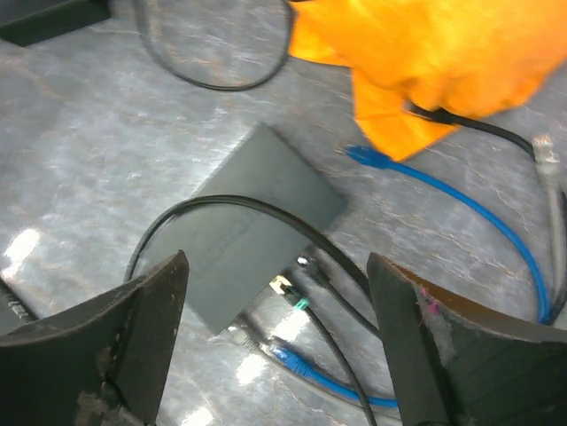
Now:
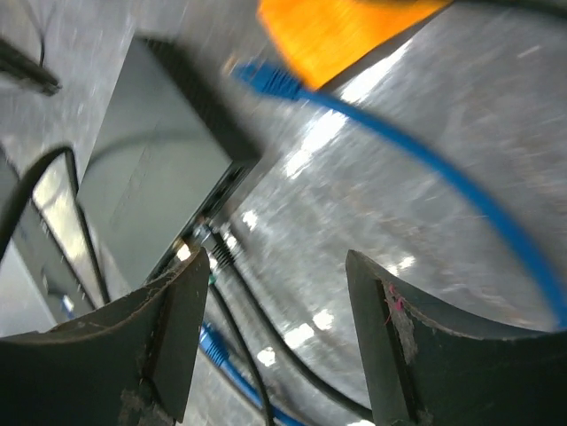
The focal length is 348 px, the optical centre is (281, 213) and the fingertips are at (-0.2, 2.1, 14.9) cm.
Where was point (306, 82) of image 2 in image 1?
[389, 158]
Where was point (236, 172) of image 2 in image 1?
[332, 212]
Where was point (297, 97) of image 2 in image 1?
[382, 166]
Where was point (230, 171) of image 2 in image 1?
[329, 211]
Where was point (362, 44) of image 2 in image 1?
[425, 140]
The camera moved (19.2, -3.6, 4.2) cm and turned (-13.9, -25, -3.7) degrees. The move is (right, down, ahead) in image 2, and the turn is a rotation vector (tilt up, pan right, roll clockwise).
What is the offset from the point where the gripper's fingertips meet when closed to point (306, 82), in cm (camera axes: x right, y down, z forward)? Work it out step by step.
Same point in image 1: (389, 158)
Lens distortion: small
Corrected for the turn = (389, 158) rotated by (13.9, 25, 3.7) degrees = (627, 48)
Disparity in x = 627 − 306 = 321 px
Pixels from centre = 627 − 281 = 346 px
Depth = (focal length × move right − pixels from centre × move ahead) ÷ disparity = (348 × 19.2 − 346 × 4.2) ÷ 321 = (6681.6 − 1453.2) ÷ 321 = 5228.4 ÷ 321 = 16.3 cm
Right of the camera = (x − centre x) × depth ÷ focal length = (306 − 281) × 16.3 ÷ 348 = 1.2 cm
Down from the camera = (y − centre y) × depth ÷ focal length = (82 − 213) × 16.3 ÷ 348 = -6.1 cm
From the fingertips = (right, down, depth) − fingertips = (1.2, -6.1, 16.3) − (-0.2, 2.1, 14.9) = (1.4, -8.2, 1.4) cm
Is that point where the fingertips would close? no
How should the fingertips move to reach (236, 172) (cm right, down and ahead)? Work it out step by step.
Same point in image 1: (332, 212)
Lens distortion: small
Corrected for the turn = (332, 212) rotated by (13.9, 25, 3.7) degrees = (519, 126)
Disparity in x = 519 − 236 = 283 px
Pixels from centre = 519 − 281 = 238 px
Depth = (focal length × move right − pixels from centre × move ahead) ÷ disparity = (348 × 19.2 − 238 × 4.2) ÷ 283 = (6681.6 − 999.6) ÷ 283 = 5682 ÷ 283 = 20.1 cm
Right of the camera = (x − centre x) × depth ÷ focal length = (236 − 281) × 20.1 ÷ 348 = -2.6 cm
Down from the camera = (y − centre y) × depth ÷ focal length = (172 − 213) × 20.1 ÷ 348 = -2.4 cm
From the fingertips = (right, down, depth) − fingertips = (-2.6, -2.4, 20.1) − (-0.2, 2.1, 14.9) = (-2.4, -4.5, 5.2) cm
Is that point where the fingertips would close? no
